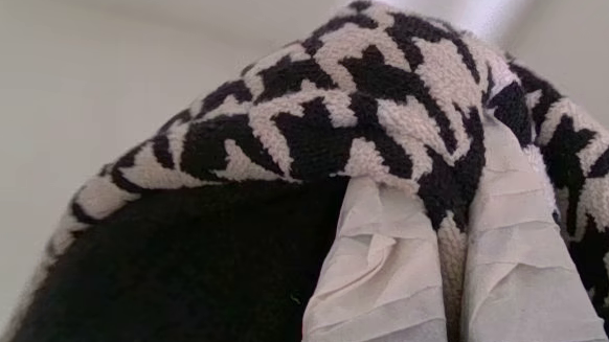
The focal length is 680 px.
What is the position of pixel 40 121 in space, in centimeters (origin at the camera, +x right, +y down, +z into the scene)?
(-23.6, -4.6, 64.1)

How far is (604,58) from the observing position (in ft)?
2.621

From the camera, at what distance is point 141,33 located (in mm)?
762

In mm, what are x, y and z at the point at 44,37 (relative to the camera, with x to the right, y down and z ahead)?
(-261, -138, 717)

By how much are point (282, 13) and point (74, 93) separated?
251 mm

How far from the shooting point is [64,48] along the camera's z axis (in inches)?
28.13

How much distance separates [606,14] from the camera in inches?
31.73

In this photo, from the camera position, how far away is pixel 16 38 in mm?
700

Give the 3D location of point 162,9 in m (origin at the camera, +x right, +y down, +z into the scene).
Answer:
(-0.152, -0.179, 0.761)

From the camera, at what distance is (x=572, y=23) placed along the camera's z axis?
0.846 meters

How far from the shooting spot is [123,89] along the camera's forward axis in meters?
0.703

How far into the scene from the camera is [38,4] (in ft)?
2.378

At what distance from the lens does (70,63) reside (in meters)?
0.703
